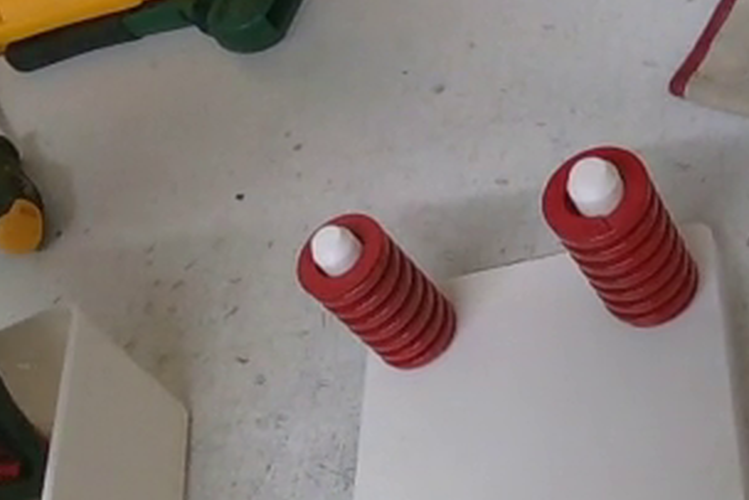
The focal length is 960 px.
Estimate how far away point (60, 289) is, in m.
0.45
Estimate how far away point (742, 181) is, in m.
0.32
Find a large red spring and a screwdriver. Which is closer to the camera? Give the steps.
Large red spring: pixel (607, 213), depth ≈ 25.2 cm
Screwdriver: pixel (11, 205), depth ≈ 46.5 cm
Comparison: 25.2 < 46.5
Closer to the camera: large red spring
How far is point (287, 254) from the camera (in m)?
0.40
